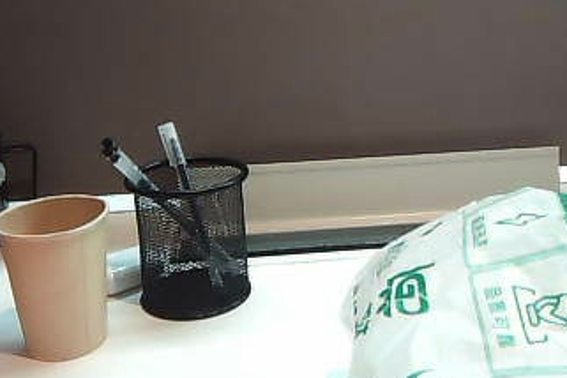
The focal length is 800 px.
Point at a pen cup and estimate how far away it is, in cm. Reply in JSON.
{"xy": [191, 230], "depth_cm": 57.7}
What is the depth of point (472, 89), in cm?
79.3
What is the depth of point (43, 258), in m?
0.506
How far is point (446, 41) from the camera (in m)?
0.779
